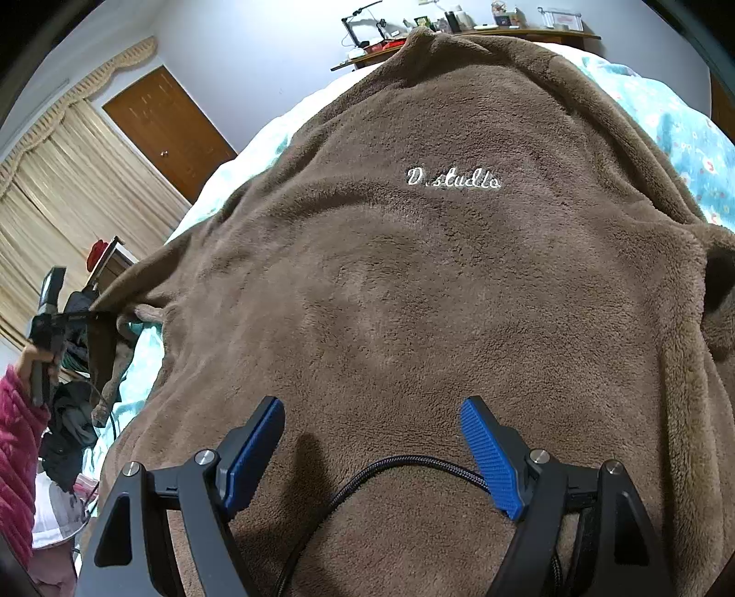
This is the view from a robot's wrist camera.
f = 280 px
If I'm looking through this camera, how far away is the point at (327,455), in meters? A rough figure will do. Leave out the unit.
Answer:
0.13
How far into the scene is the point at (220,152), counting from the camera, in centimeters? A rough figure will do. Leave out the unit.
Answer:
267
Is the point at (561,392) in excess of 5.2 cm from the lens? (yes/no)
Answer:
Yes.
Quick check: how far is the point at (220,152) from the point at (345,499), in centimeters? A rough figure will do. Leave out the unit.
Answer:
388
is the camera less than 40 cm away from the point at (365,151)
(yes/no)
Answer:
Yes.
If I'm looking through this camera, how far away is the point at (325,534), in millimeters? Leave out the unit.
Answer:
107
